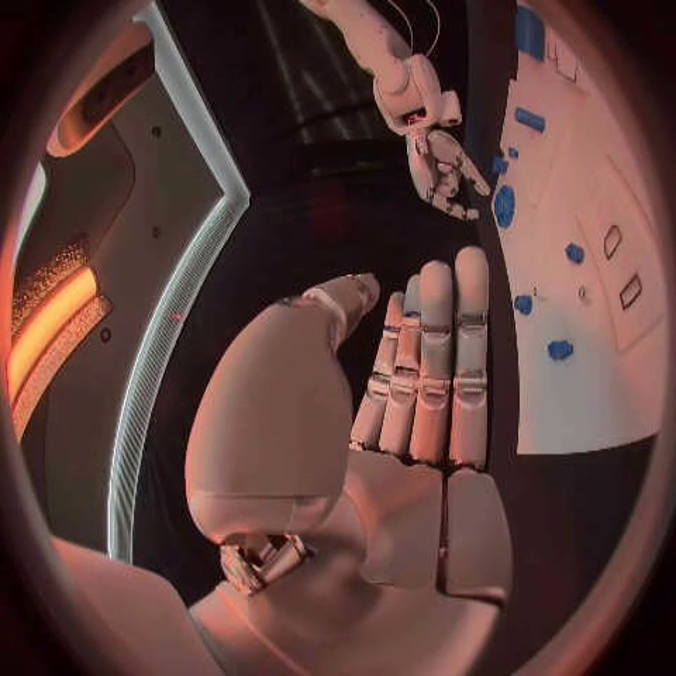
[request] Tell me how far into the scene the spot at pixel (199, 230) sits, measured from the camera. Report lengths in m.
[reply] 1.3m.
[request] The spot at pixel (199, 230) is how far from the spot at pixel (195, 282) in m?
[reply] 0.4m.
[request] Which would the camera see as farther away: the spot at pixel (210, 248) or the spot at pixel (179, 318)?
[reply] The spot at pixel (210, 248).
